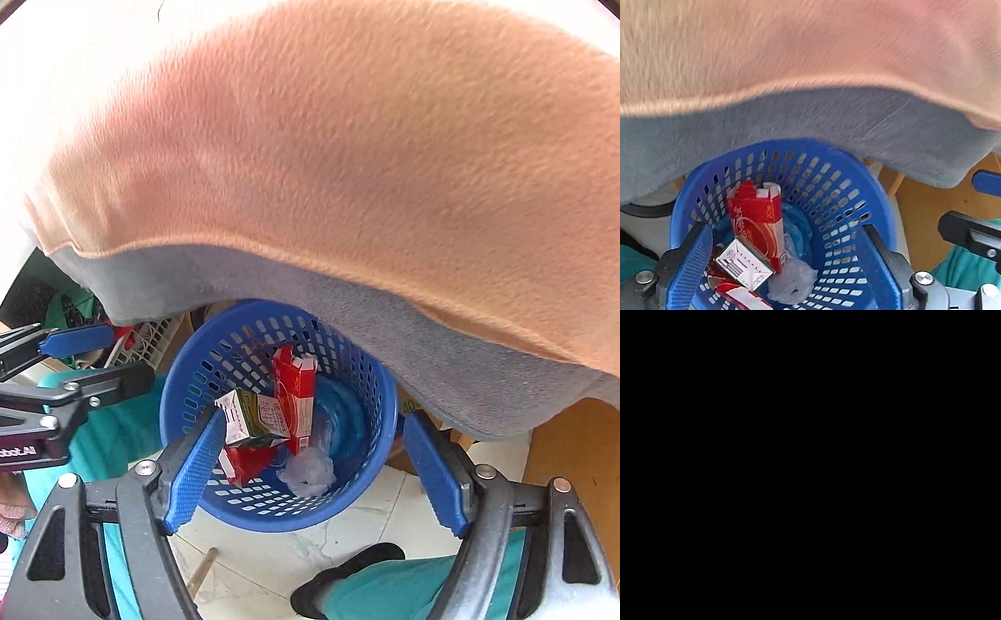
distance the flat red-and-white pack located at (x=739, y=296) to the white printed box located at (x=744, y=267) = 4 cm.
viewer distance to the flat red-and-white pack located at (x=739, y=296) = 25 cm.
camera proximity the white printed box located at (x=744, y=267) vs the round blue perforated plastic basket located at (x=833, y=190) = The white printed box.
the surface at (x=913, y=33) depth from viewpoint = 11 cm.
